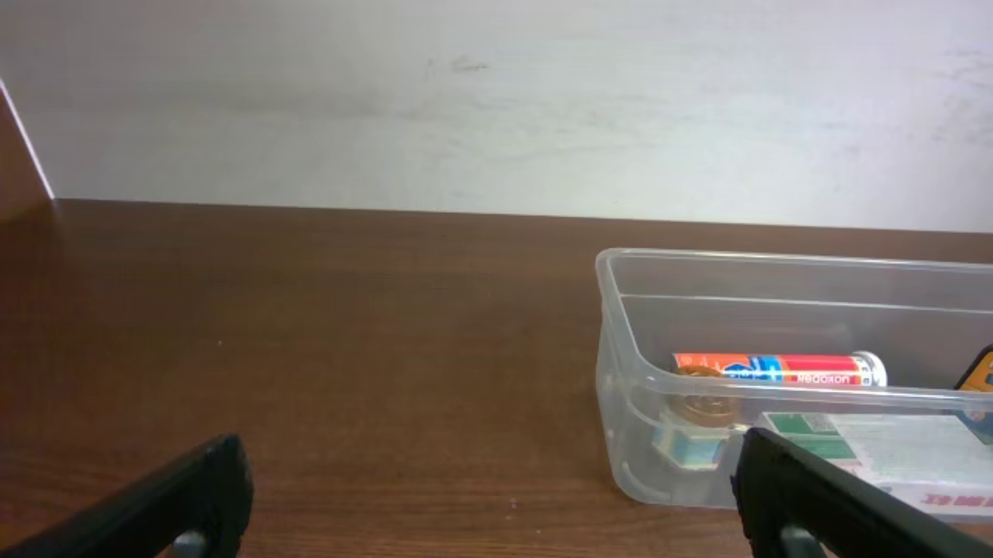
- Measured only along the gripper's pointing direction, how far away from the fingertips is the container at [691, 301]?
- About 237 mm, forward only.
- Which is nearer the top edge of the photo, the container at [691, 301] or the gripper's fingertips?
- The container at [691, 301] is nearer the top of the photo than the gripper's fingertips.
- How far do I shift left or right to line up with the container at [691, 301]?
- It's 134 mm right.
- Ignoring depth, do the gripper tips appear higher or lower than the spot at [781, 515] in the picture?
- In the picture, the gripper tips appear higher than the spot at [781, 515].
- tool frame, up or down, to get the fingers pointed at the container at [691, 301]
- It's down in the gripper's frame.
